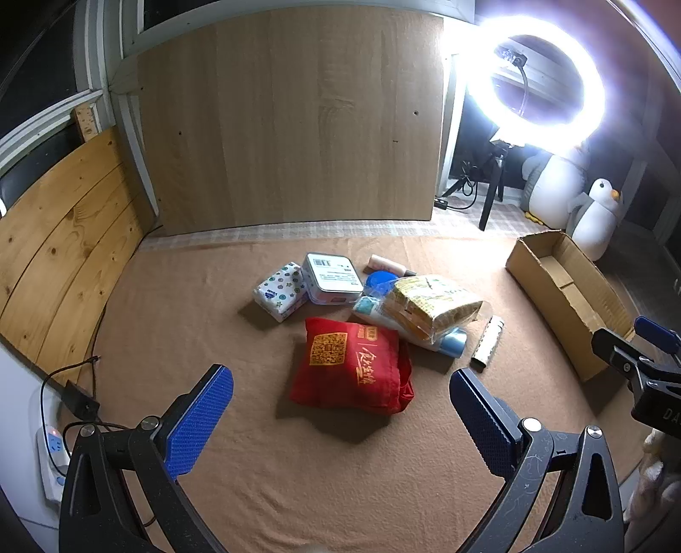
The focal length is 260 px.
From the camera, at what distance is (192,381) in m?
0.273

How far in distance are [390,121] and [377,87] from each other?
0.216 feet

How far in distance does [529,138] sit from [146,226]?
2.735 ft

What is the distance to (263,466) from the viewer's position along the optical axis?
216mm

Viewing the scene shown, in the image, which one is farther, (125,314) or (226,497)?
(125,314)

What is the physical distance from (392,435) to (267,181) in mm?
431

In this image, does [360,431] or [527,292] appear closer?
[360,431]

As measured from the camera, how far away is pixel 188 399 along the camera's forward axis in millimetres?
78

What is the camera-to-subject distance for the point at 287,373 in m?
0.288

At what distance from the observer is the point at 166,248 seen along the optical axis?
440 mm

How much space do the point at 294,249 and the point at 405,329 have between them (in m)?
0.233

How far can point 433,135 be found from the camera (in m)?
0.380

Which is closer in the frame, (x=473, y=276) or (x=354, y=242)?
(x=473, y=276)

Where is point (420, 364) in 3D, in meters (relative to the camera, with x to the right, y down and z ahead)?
(0.093, 0.088, 0.293)

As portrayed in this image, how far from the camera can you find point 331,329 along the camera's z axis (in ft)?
0.915

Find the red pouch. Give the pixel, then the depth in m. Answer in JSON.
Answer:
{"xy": [351, 366], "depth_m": 0.243}

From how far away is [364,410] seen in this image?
259mm

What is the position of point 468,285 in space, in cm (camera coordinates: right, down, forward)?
(19.5, -0.8, 37.3)
